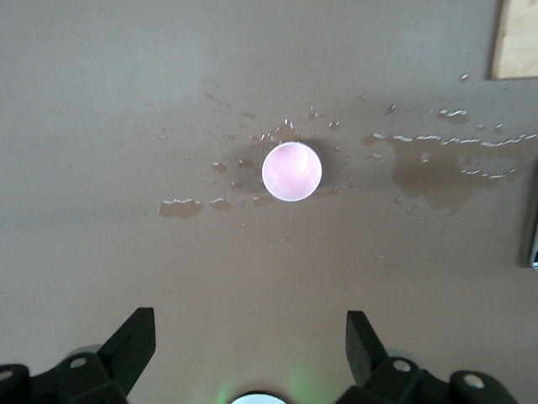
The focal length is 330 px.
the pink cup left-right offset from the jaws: right: 3.7cm
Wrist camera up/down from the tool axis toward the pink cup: up
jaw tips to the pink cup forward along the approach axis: 27.9cm
